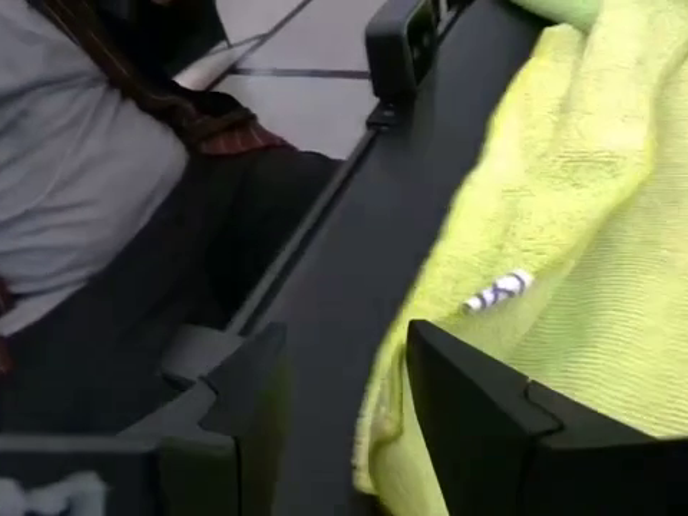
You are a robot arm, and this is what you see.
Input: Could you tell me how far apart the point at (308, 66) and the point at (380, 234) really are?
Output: Looks like 210.4 cm.
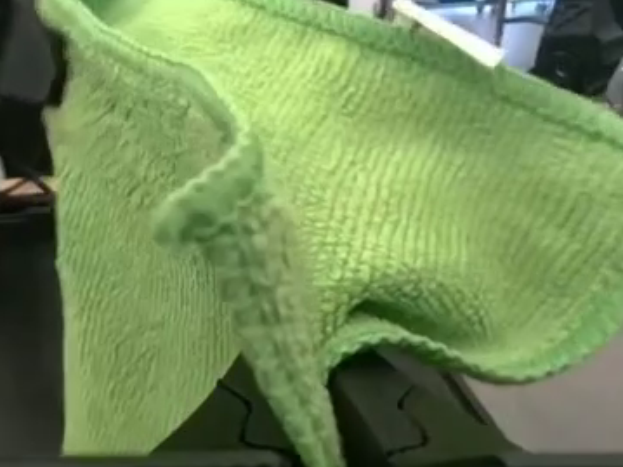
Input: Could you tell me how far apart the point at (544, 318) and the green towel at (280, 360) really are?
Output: Looks like 5.7 cm.
